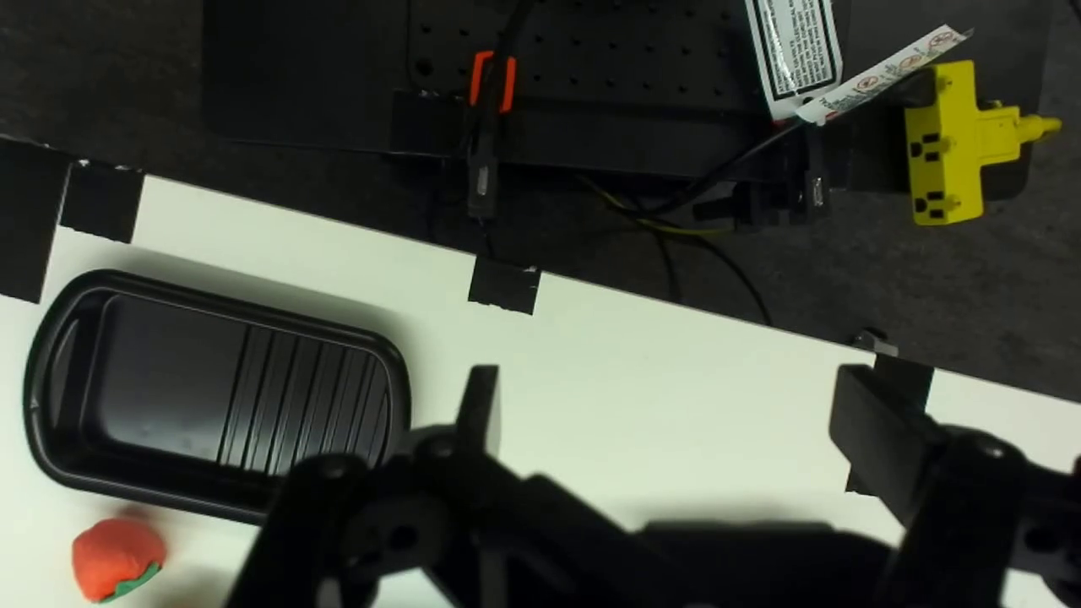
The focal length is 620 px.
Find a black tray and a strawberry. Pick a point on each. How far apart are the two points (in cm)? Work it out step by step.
Black tray: pixel (212, 392), depth ≈ 46.8 cm
Strawberry: pixel (116, 557), depth ≈ 44.4 cm
Gap in the image plane ≈ 12.8 cm
Depth gap = 46.8 - 44.4 = 2.4 cm
Straight-line distance = √(gap in the image plane² + depth gap²) = √(12.8² + 2.4²) = 13.0 cm
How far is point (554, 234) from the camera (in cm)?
127.0
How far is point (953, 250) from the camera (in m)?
1.256
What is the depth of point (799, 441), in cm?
49.5
